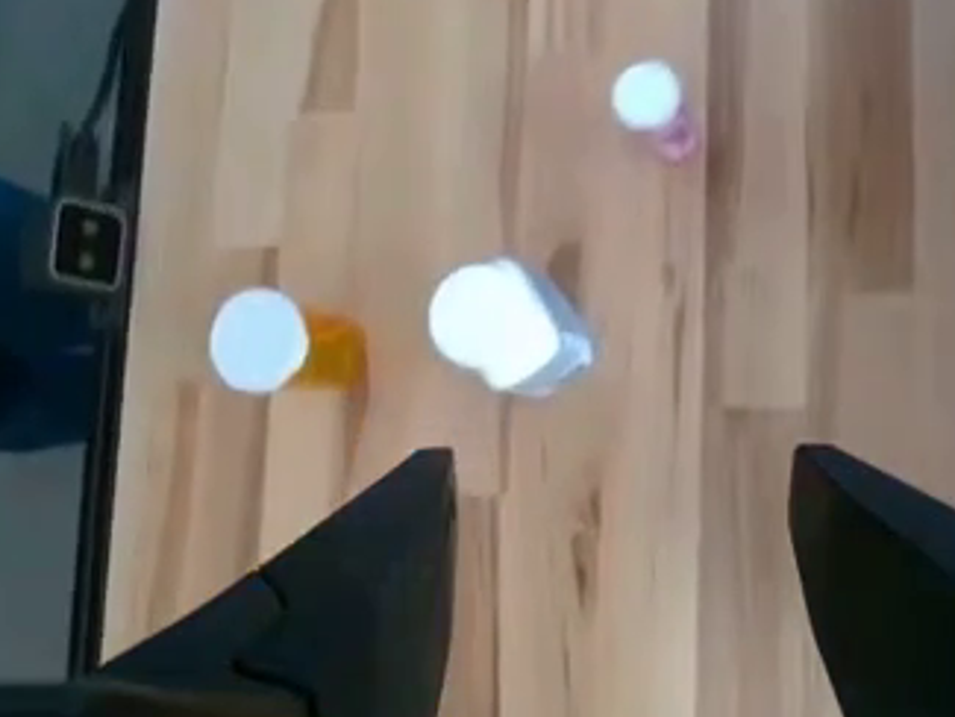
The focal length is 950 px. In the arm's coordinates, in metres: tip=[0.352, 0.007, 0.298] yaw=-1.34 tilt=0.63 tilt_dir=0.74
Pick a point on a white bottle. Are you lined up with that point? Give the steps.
White bottle: pixel (512, 336)
Spot straight below the gripper: (821, 490)
Offset right in the picture ≈ -0.105 m
Offset up in the picture ≈ 0.057 m
Picture right, in the arm's axes = (cos(yaw), sin(yaw)) = (cos(-1.34), sin(-1.34)) = (0.229, -0.973)
Picture up, in the arm's axes = (-sin(yaw), cos(yaw)) = (0.973, 0.229)
Move = offset right · picture right + offset up · picture up = -0.105 · (0.229, -0.973) + 0.057 · (0.973, 0.229) = (0.031, 0.115) m
New position = tip + move = (0.352, 0.007) + (0.031, 0.115) = (0.383, 0.122) m
Length of the move = √(0.031² + 0.115²) = 0.119 m
Lined up (within 0.02 m)? 0.119 ≥ 0.02, so no
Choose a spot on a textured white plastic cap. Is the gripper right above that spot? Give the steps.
Textured white plastic cap: pixel (257, 333)
Spot straight below the gripper: (821, 490)
Offset right in the picture ≈ -0.229 m
Offset up in the picture ≈ 0.067 m
Picture right, in the arm's axes = (cos(yaw), sin(yaw)) = (cos(-1.34), sin(-1.34)) = (0.229, -0.973)
Picture up, in the arm's axes = (-sin(yaw), cos(yaw)) = (0.973, 0.229)
Move = offset right · picture right + offset up · picture up = -0.229 · (0.229, -0.973) + 0.067 · (0.973, 0.229) = (0.013, 0.238) m
New position = tip + move = (0.352, 0.007) + (0.013, 0.238) = (0.365, 0.245) m
Length of the move = √(0.013² + 0.238²) = 0.238 m
Lined up (within 0.02 m)? 0.238 ≥ 0.02, so no
